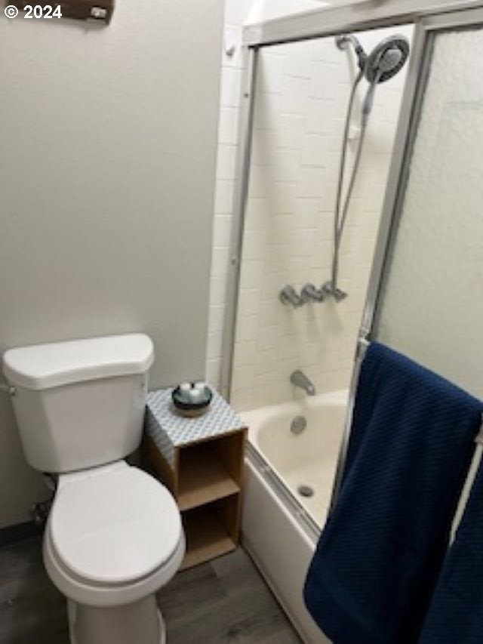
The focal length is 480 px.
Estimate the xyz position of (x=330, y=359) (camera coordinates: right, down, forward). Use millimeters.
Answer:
(400, 170, 2146)

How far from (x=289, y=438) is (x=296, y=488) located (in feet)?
0.68

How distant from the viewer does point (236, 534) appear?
1788 millimetres

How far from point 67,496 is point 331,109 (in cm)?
154

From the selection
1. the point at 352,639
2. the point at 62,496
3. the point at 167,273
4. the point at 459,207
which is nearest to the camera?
the point at 459,207

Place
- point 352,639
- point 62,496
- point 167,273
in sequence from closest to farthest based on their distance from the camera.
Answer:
point 352,639
point 62,496
point 167,273

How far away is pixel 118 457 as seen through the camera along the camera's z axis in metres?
1.57

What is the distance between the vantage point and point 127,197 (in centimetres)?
147

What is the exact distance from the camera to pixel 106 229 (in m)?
1.48

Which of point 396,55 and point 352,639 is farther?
point 396,55

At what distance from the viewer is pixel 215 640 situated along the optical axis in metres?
1.47

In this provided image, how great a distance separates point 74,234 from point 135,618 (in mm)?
1113

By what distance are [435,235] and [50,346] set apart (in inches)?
45.4

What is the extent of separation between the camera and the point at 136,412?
5.12 ft

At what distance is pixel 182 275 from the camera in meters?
1.66

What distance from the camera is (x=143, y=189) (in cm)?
148

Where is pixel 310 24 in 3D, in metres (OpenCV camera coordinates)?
(0.18, -0.77, 1.23)

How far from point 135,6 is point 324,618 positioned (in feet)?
5.45

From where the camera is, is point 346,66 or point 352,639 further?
point 346,66

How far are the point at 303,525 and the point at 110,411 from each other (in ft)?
2.28

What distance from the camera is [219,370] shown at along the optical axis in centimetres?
193

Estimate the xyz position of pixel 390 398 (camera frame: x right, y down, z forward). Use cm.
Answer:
(31, 16, 99)

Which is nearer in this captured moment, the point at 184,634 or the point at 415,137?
the point at 415,137
